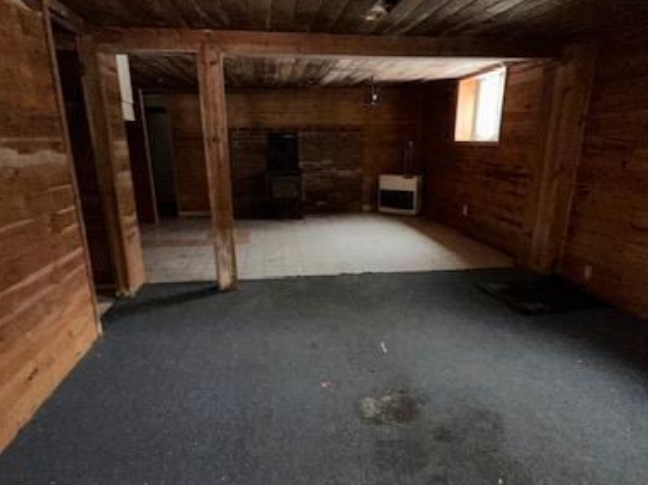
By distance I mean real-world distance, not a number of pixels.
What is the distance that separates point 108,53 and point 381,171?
211 inches

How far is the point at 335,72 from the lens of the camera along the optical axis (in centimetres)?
586

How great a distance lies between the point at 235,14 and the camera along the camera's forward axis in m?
3.00

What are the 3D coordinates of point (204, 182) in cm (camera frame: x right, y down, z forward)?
(-210, -100, 752)

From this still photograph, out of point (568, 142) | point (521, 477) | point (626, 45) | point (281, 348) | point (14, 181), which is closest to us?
point (521, 477)

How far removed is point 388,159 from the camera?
25.9 feet

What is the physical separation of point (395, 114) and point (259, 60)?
3.29 meters

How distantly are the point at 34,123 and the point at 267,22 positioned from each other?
1.75 meters

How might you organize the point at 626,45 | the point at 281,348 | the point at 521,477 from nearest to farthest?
the point at 521,477 → the point at 281,348 → the point at 626,45

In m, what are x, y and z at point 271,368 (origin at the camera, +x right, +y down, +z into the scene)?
(-0.31, 0.77, 2.44)

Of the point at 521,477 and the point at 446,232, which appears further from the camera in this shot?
the point at 446,232

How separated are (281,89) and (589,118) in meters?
5.12

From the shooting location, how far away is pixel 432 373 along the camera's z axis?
7.71 feet

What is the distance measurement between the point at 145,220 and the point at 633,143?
21.8ft

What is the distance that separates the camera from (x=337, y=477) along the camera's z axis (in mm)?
1592

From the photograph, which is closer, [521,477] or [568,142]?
[521,477]

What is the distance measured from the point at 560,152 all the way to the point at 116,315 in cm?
414

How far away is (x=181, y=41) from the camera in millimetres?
3326

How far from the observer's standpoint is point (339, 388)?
2.21m

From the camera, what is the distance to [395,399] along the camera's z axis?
6.92 feet

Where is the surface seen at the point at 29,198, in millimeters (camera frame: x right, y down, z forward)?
(-1455, -203, 2115)

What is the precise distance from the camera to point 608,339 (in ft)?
8.84

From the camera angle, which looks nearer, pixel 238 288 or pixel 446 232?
pixel 238 288
